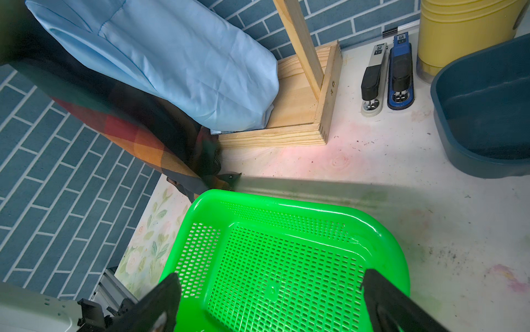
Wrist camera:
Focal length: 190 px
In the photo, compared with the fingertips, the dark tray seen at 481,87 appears higher.
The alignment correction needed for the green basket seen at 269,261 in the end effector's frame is 0.002m to the right and 0.211m down.
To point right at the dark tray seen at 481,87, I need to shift 0.327m to the right and 0.070m up.
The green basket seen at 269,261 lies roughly 0.280m from the fingertips.
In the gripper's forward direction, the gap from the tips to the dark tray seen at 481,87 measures 0.252m.
